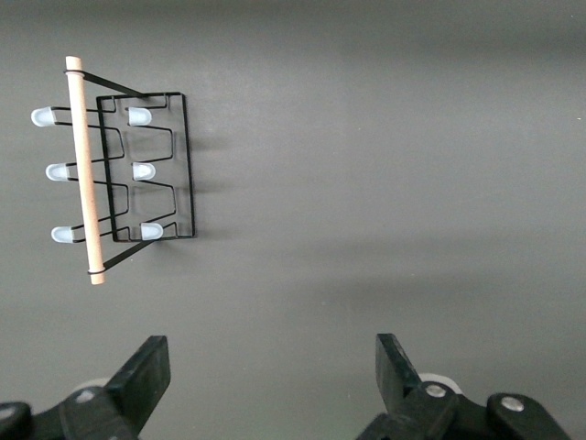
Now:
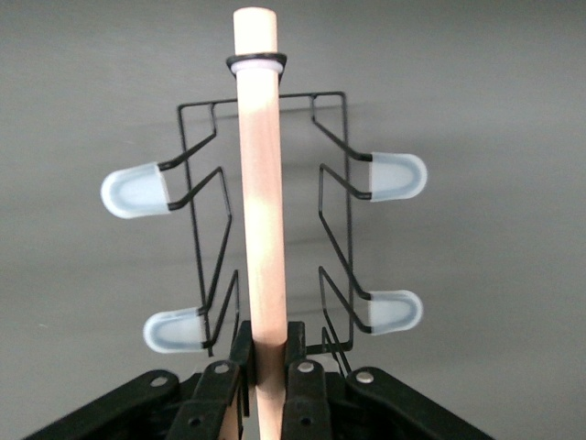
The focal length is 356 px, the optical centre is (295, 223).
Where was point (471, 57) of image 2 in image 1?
[431, 82]
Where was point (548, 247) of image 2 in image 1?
[497, 218]
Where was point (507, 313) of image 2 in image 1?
[471, 270]
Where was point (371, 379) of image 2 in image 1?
on the gripper
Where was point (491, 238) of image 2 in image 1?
[453, 209]
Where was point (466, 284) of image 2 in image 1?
[437, 244]
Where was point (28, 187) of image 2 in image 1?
[139, 154]
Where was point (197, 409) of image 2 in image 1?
on the gripper
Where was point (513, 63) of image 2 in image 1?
[460, 87]
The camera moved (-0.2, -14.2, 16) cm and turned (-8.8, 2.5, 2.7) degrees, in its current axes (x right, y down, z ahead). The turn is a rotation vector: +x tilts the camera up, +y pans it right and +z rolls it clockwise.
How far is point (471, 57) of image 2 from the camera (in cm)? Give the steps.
Match in image 1: (431, 82)
Lens distortion: small
Corrected for the turn = (431, 82) rotated by (8.8, -2.5, -2.7) degrees = (415, 10)
Parallax in x = 415 - 471 = -56 px
Pixels from centre = 415 - 295 = 120 px
Depth = (focal length × move right - pixels from centre × move ahead) / parallax = (356 × (-0.2) - 120 × 16) / (-56) = (-71.2 - 1920) / (-56) = -1991.2 / (-56) = 35.6 cm
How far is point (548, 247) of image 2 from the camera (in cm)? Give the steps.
Match in image 1: (497, 218)
Lens distortion: small
Corrected for the turn = (497, 218) rotated by (8.8, -2.5, -2.7) degrees = (478, 154)
Parallax in y = 154 - 247 = -93 px
Pixels from centre = 154 - 223 = -69 px
Depth = (focal length × move down - pixels from centre × move ahead) / parallax = (356 × (-14.2) - (-69) × 16) / (-93) = (-5055.2 - (-1104)) / (-93) = -3951.2 / (-93) = 42.5 cm
